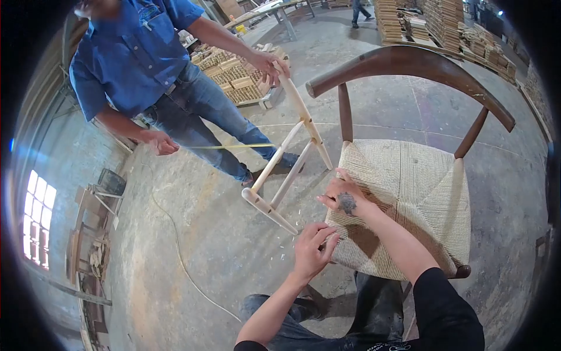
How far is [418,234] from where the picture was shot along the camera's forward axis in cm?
37.5

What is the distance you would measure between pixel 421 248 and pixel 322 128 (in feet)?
3.353

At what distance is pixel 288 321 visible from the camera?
0.411m

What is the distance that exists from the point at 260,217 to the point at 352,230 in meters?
0.739

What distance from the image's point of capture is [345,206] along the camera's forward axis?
16.91 inches

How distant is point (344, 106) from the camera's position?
0.427 metres

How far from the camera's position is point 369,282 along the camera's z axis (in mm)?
459

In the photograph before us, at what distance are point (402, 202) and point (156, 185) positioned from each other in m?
2.443

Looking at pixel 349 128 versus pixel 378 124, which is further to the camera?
pixel 378 124

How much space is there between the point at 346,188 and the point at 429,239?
0.287m

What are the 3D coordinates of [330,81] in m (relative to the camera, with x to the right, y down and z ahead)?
(0.090, -0.211, 0.315)

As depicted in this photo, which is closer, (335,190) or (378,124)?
(335,190)

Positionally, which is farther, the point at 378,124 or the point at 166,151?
the point at 378,124

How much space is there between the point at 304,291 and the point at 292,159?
2.553 feet

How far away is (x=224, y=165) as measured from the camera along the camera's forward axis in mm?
968

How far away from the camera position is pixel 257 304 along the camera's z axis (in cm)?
40.5

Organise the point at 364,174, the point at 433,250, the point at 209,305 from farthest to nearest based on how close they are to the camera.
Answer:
1. the point at 209,305
2. the point at 364,174
3. the point at 433,250

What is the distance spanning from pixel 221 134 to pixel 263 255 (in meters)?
1.545

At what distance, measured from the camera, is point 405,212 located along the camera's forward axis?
16.66 inches

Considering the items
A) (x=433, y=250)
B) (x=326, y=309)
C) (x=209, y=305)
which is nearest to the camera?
(x=433, y=250)

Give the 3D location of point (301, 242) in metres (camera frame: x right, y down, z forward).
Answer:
(0.034, 0.127, 0.381)

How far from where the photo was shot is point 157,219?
1.569 metres

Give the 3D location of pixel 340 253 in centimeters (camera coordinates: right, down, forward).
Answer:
(14.1, 18.0, 42.5)
